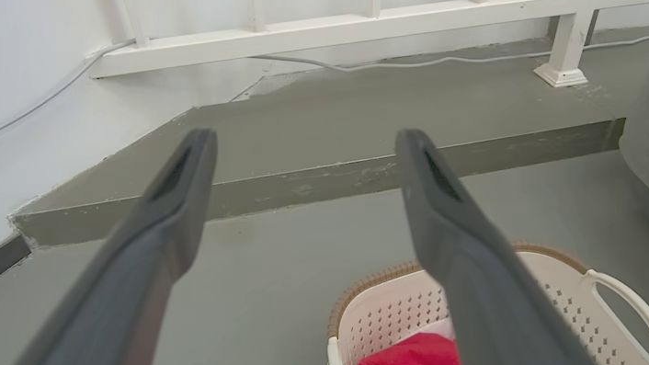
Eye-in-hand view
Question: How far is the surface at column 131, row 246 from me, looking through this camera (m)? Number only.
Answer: 0.074

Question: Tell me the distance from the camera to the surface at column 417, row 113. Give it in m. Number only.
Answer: 0.840

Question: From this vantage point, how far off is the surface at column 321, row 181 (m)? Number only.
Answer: 0.748

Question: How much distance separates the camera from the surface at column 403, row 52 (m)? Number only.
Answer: 1.021

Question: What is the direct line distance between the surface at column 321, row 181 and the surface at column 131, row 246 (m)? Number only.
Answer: 0.674

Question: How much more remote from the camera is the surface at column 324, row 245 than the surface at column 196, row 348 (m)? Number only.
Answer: 0.113

